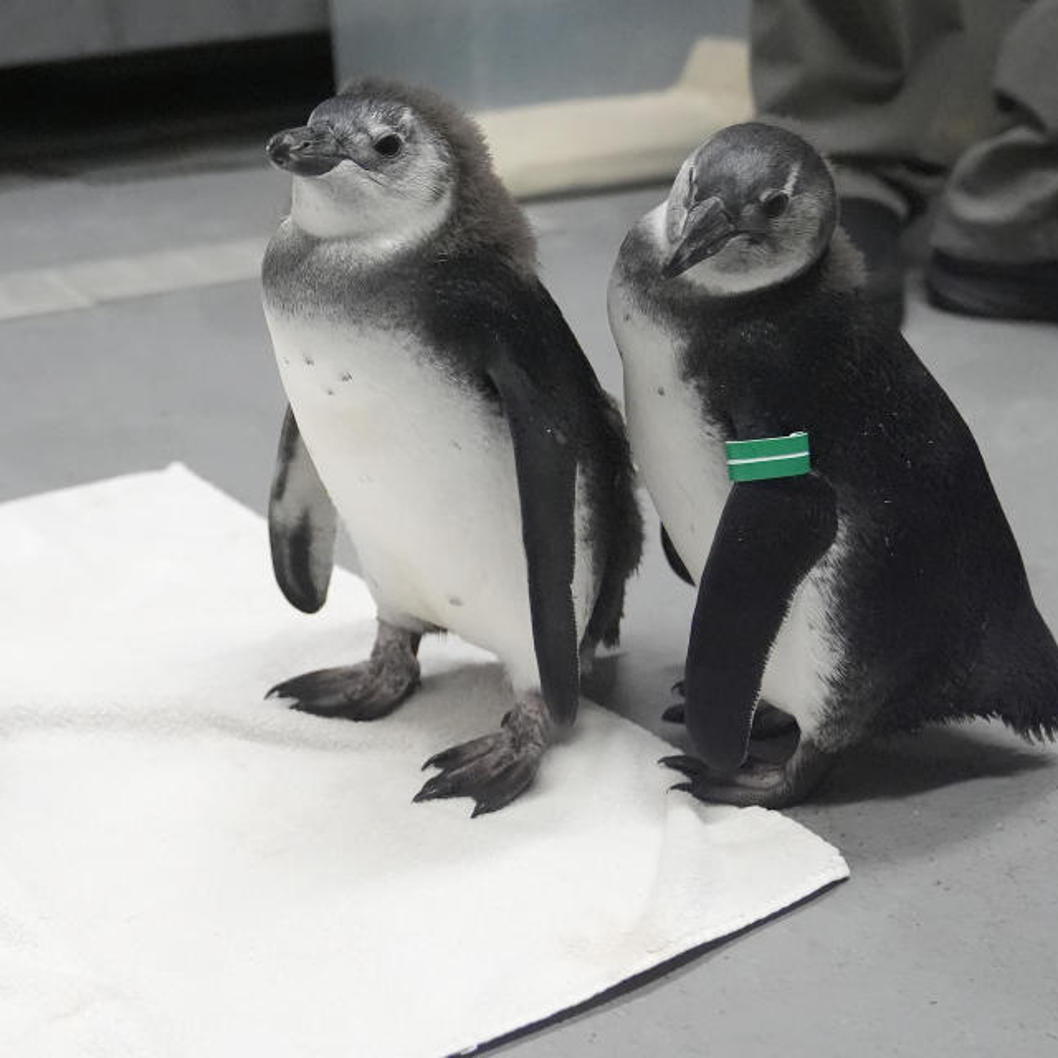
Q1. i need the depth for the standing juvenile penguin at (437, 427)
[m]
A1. 1.66

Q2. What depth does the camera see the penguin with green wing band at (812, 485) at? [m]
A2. 1.58

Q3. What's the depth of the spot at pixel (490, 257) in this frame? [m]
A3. 1.65

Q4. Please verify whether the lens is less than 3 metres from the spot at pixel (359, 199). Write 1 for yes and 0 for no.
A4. 1

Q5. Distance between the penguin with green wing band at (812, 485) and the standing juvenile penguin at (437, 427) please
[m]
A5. 0.23

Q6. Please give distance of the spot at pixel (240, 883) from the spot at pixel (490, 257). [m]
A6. 0.42

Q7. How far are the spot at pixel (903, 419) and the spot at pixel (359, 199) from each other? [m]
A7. 0.36

